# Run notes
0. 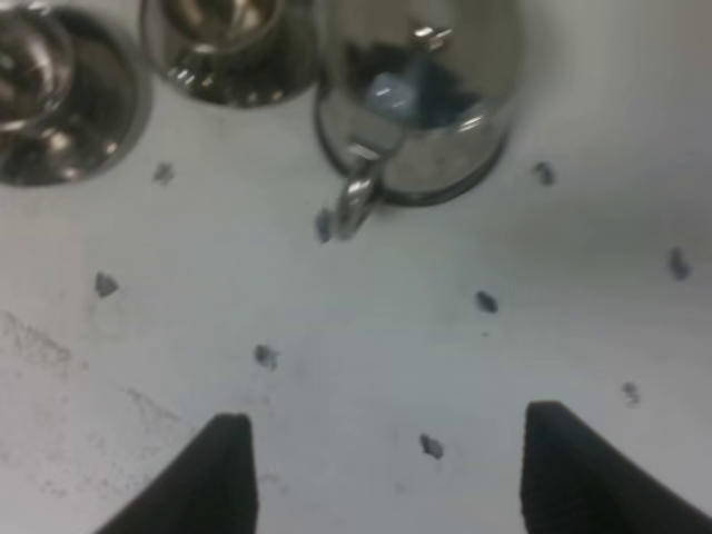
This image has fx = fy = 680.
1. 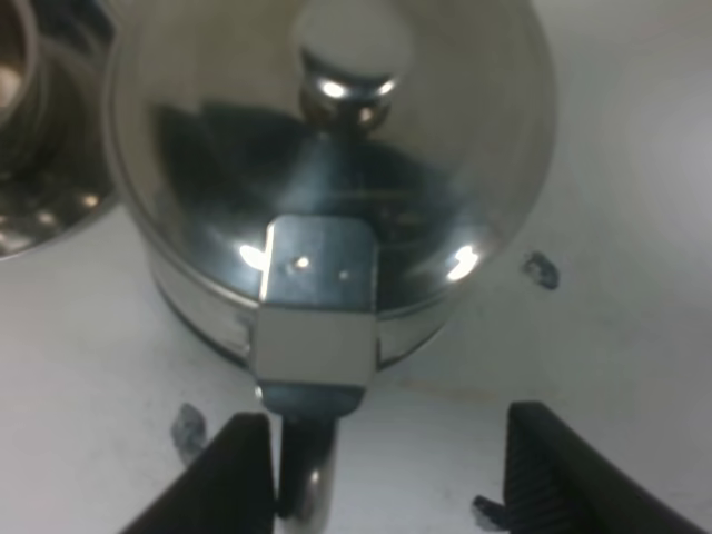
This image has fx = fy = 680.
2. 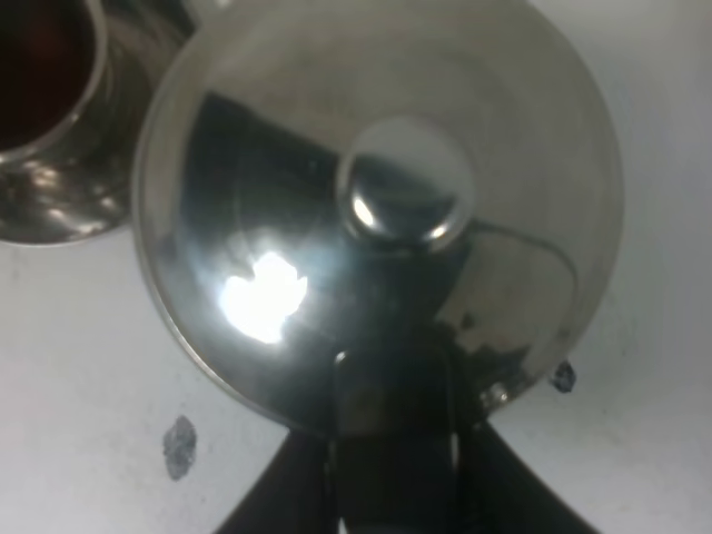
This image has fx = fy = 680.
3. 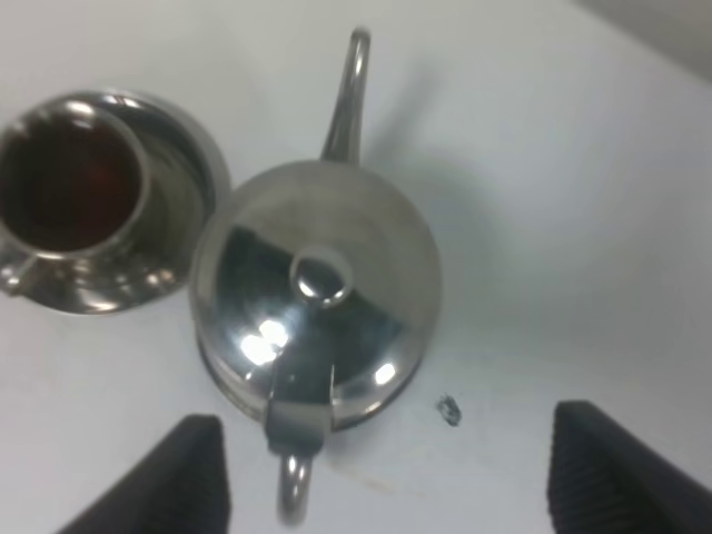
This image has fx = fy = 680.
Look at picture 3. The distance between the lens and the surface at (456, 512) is 27.2 centimeters.
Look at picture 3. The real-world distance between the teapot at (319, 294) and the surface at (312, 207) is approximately 2.6 centimeters.
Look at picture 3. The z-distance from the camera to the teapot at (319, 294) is 17.7 centimeters.
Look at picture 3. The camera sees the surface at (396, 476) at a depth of 27.2 centimeters.
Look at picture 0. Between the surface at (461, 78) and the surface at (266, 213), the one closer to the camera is the surface at (461, 78).
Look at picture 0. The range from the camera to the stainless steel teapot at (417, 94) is 23.9 centimeters.
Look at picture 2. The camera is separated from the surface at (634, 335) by 19.9 centimeters.
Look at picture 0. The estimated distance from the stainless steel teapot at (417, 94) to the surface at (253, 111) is 12.2 centimeters.
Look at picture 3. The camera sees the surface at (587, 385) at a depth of 28.5 centimeters.
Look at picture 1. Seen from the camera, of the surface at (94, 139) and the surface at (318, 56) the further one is the surface at (94, 139).
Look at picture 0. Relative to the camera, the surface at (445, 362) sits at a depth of 32.0 centimeters.
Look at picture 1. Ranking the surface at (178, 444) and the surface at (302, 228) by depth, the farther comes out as the surface at (178, 444).
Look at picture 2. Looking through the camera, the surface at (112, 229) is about 19.7 centimeters away.
